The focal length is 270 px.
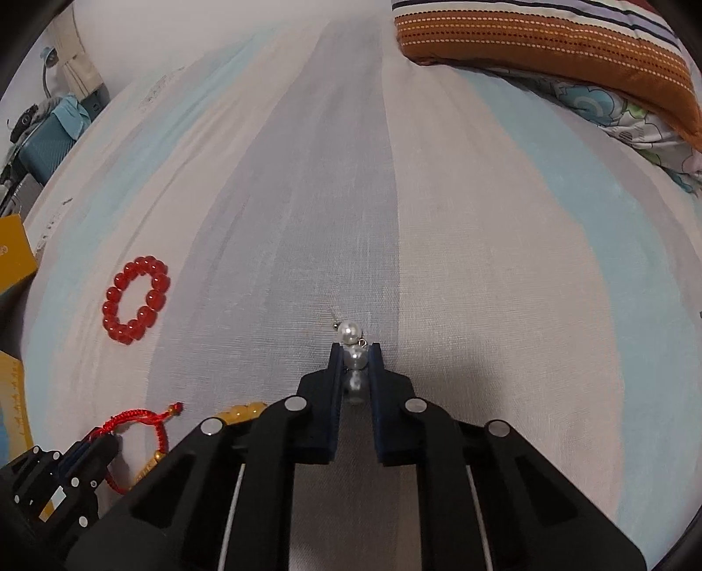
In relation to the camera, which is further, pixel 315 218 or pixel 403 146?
pixel 403 146

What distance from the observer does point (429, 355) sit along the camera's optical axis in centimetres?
12.6

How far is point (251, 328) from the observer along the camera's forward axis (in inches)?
5.45

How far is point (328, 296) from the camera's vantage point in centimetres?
14.6

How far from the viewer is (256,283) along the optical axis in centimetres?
15.3

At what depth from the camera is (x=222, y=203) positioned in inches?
7.68

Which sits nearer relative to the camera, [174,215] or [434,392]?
[434,392]

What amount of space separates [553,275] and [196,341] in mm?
224

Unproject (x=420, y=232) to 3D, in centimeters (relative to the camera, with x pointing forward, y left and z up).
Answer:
(16.3, -3.9, 3.3)

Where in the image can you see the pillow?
(549, 44)

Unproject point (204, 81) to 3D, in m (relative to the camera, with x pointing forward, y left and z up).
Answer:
(0.432, 0.375, 0.498)

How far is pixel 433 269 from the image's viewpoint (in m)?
0.15

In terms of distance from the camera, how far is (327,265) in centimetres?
15.5

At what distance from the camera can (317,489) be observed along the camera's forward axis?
9.8 cm

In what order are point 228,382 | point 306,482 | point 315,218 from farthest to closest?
1. point 315,218
2. point 228,382
3. point 306,482

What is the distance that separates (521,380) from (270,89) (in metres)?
0.48

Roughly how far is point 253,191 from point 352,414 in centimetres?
17.9

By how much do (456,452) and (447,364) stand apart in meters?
0.07
